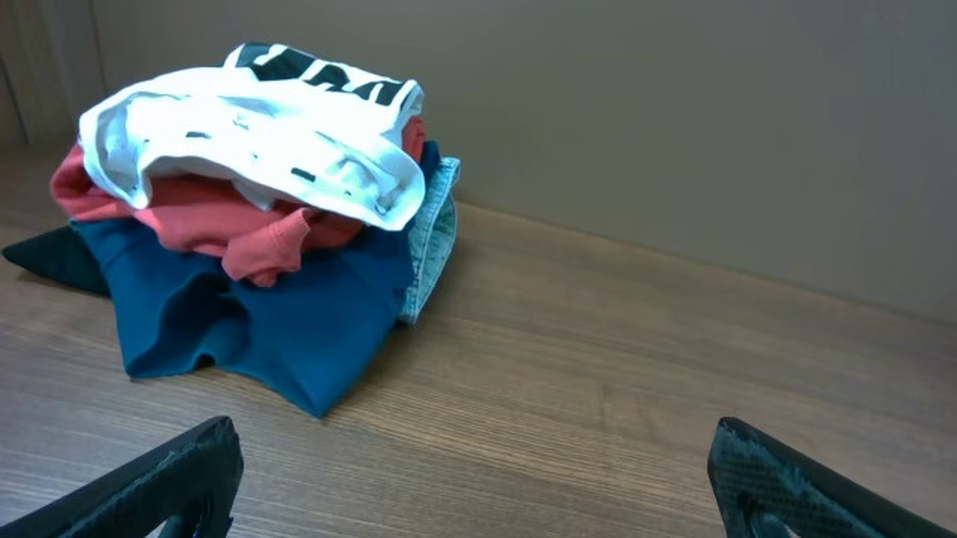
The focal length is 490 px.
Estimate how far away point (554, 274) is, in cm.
51.3
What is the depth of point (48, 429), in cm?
25.3
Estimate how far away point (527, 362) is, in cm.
38.2
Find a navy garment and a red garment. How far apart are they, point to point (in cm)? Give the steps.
Navy garment: at (293, 334), depth: about 30.3 cm
Red garment: at (201, 215), depth: about 28.6 cm
Offset in the image plane: about 8.7 cm
Depth offset = 30.3 - 28.6 = 1.7 cm
Straight-line distance = sqrt(offset in the image plane^2 + depth offset^2) = sqrt(8.7^2 + 1.7^2) = 8.9 cm
